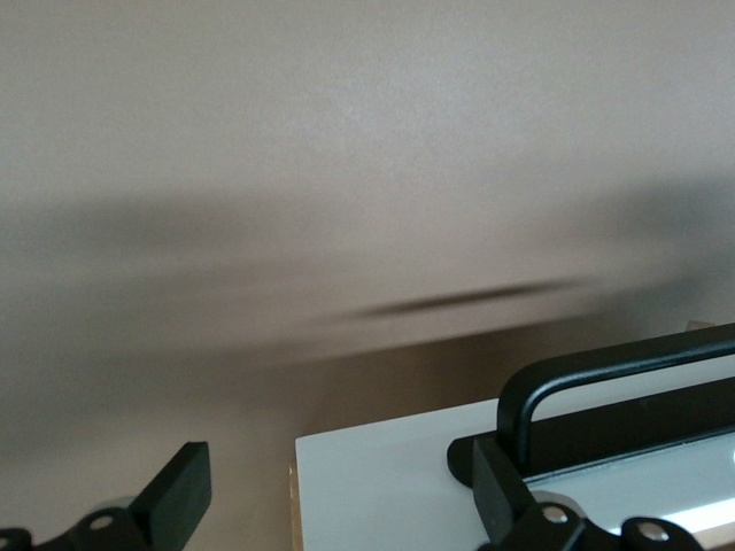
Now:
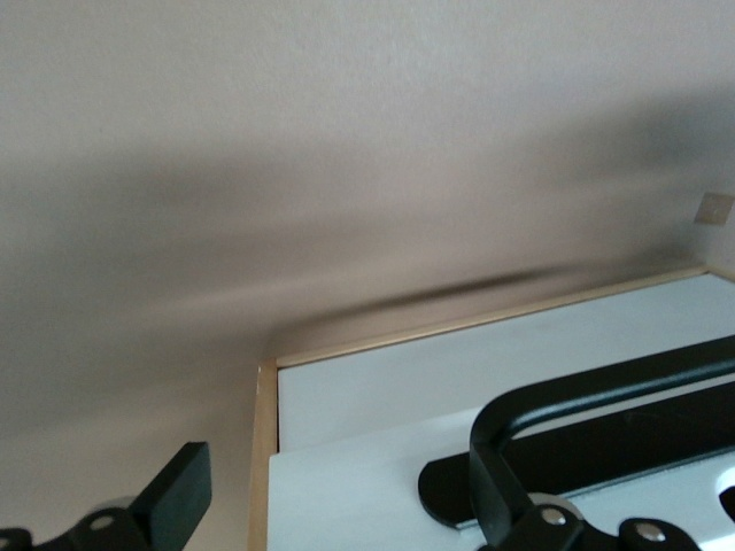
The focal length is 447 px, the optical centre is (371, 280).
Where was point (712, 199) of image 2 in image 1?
[694, 327]
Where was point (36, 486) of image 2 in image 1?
out of view
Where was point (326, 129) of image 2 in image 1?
[370, 262]
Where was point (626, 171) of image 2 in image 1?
[621, 302]
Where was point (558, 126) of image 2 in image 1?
[564, 265]
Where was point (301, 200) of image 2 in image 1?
[343, 320]
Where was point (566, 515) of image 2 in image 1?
on the gripper
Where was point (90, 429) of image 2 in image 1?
hidden
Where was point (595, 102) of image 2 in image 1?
[595, 247]
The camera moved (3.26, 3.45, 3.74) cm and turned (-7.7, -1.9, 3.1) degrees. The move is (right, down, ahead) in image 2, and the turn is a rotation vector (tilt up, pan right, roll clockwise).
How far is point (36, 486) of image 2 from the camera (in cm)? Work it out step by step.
In image 1: out of view, so can't triangulate
Depth ≈ 29.4 cm
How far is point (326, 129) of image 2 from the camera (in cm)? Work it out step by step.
In image 1: (370, 262)
Lens distortion: small
With the camera's turn undone = (370, 262) rotated by (7.7, 1.9, -3.1) degrees = (382, 201)
Parallax in y = 201 − 129 = 72 px
Pixels from centre = 201 − 280 = -79 px
Depth = (focal length × move down − pixels from centre × move ahead) ÷ parallax = (447 × 3.45 − (-79) × 3.74) ÷ 72 = (1542.15 − (-295.46)) ÷ 72 = 1837.61 ÷ 72 = 25.5 cm
